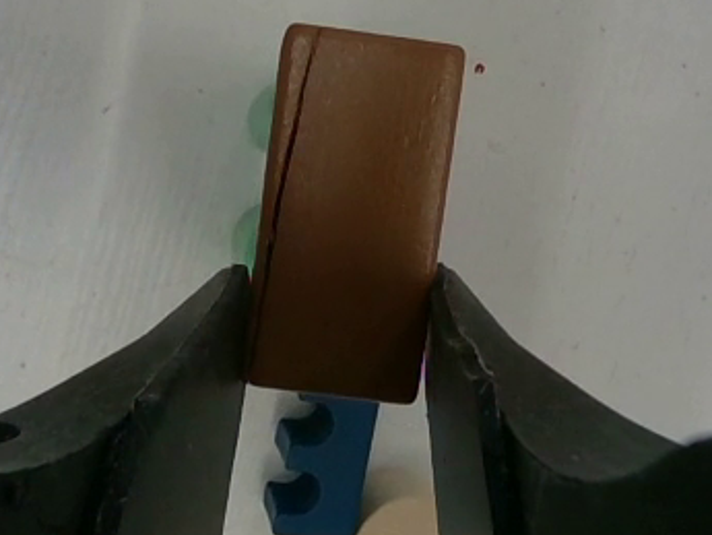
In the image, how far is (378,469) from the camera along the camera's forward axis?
1.085 ft

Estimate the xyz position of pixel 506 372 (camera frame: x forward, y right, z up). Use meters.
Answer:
(0.096, 0.018, -0.012)

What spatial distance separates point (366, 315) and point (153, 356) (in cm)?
4.1

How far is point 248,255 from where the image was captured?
30.2cm

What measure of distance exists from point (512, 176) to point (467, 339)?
23.4 centimetres

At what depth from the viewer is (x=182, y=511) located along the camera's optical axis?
0.324 ft

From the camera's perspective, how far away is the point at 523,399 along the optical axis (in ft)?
0.289

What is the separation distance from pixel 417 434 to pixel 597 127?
0.487 feet

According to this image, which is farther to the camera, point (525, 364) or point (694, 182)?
point (694, 182)

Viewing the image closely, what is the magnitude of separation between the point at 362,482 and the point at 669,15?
233 mm

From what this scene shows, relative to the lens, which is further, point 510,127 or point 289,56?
point 510,127

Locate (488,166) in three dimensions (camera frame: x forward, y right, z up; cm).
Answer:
(32.8, 5.4, 4.1)

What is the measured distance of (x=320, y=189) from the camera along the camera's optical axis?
129 millimetres

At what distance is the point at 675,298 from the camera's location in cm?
35.4

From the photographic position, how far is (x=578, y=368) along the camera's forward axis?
347 mm

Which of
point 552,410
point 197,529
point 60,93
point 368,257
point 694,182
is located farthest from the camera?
point 694,182

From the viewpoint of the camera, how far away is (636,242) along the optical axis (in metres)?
0.347

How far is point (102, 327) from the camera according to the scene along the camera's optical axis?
0.301m

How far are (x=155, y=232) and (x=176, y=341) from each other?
20.2 centimetres

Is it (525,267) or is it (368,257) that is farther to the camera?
(525,267)

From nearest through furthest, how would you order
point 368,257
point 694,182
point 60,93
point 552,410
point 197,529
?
point 552,410
point 197,529
point 368,257
point 60,93
point 694,182

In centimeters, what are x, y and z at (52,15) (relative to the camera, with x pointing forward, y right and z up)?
(28.4, -10.9, 9.0)

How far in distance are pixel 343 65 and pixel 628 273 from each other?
254 mm
